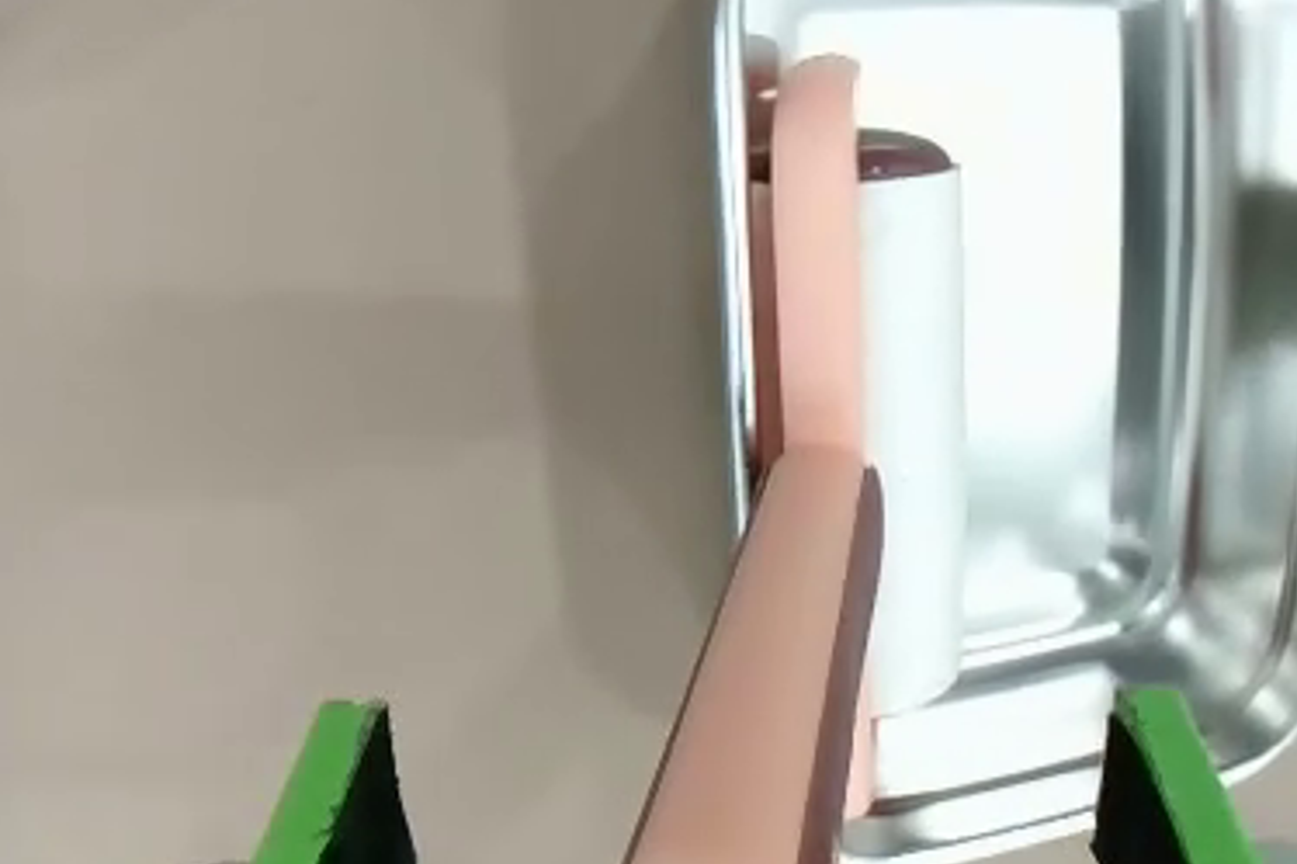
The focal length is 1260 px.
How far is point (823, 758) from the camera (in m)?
0.123
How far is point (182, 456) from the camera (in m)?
0.231
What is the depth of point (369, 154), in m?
0.225
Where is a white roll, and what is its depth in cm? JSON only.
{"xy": [910, 199], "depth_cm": 20.0}
